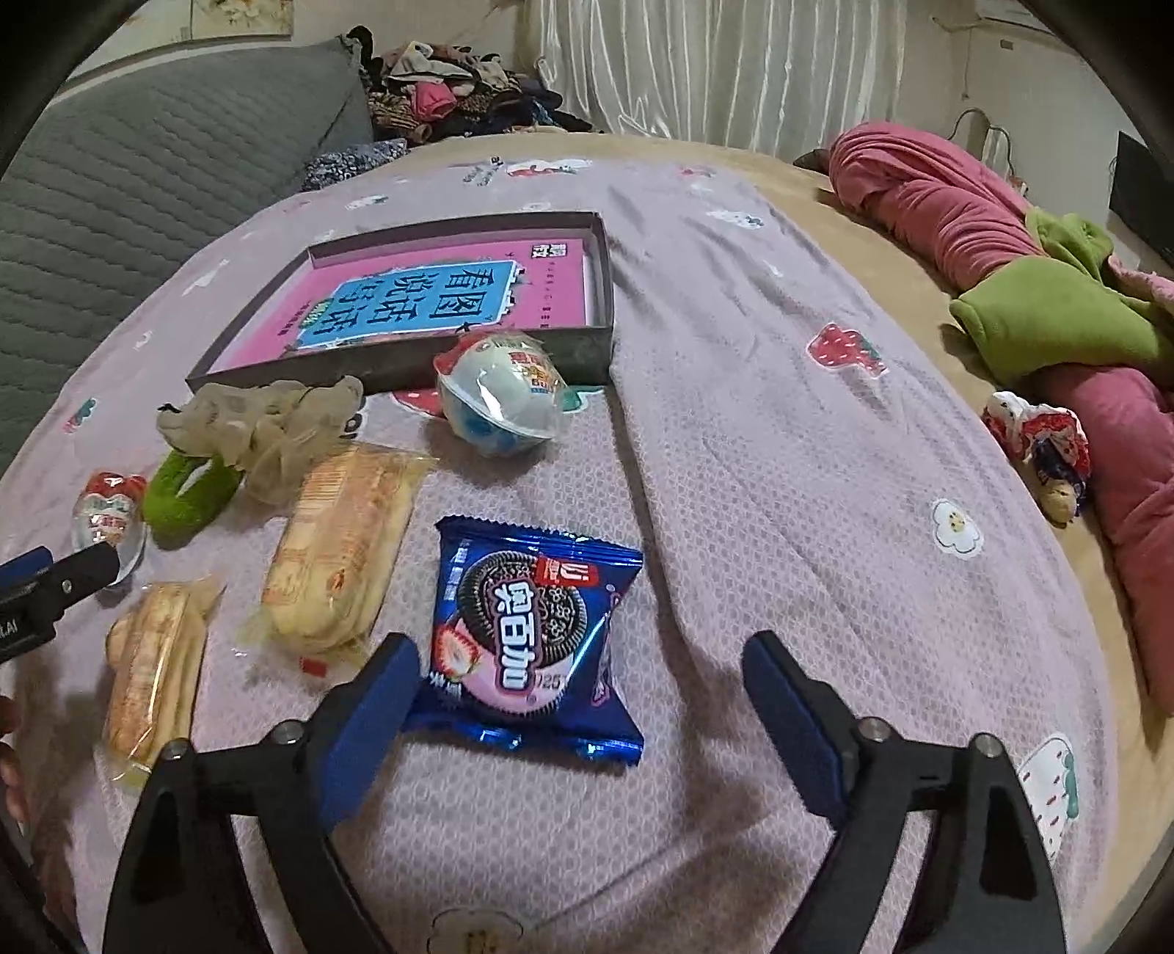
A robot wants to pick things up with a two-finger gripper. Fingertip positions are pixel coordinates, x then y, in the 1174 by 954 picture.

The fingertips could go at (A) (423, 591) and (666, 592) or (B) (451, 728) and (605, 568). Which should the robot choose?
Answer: A

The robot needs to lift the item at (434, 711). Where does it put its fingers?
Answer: [[415, 630], [652, 647]]

